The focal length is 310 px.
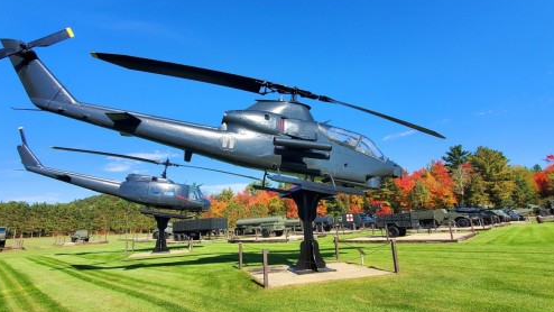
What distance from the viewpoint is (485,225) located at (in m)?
32.0

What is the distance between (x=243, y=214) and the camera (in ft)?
248

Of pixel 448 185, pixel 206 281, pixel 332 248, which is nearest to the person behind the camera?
pixel 206 281

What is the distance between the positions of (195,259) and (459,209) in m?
25.7

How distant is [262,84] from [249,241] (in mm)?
24123

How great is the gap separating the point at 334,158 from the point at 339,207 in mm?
57403

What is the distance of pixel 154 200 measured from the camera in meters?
22.9

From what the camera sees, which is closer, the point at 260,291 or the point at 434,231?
the point at 260,291

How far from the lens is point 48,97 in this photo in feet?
40.7

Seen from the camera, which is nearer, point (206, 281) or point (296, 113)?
point (206, 281)

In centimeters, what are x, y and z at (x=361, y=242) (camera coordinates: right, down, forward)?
(625, 643, 2310)

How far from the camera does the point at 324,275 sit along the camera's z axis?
10281mm

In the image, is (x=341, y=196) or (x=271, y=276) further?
(x=341, y=196)

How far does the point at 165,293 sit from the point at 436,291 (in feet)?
23.5

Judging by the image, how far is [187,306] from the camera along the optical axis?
23.8 feet

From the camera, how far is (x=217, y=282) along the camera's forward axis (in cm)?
1001

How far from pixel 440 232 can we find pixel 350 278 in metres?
20.5

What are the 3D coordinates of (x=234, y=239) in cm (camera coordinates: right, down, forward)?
(-509, 1004, 3735)

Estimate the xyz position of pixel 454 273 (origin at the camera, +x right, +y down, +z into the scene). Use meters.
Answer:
(5.47, 3.61, 9.67)

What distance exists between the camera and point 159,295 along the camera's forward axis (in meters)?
8.53

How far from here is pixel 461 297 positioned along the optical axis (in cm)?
699

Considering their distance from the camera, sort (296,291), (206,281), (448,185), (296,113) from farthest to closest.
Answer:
(448,185), (296,113), (206,281), (296,291)

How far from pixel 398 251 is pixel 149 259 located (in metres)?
14.0
